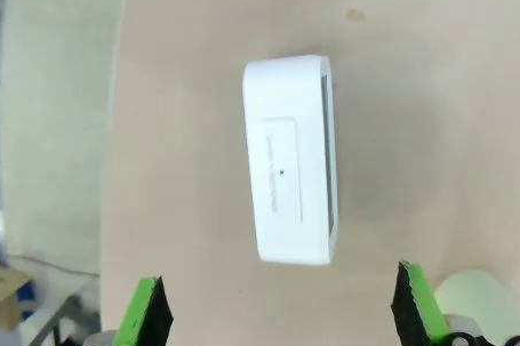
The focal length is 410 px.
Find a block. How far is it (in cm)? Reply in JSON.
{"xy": [294, 158], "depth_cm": 24.5}
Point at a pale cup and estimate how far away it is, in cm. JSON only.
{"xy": [471, 291], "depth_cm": 28.4}
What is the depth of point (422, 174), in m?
0.296
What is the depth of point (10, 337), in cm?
172.3
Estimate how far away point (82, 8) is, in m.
1.283
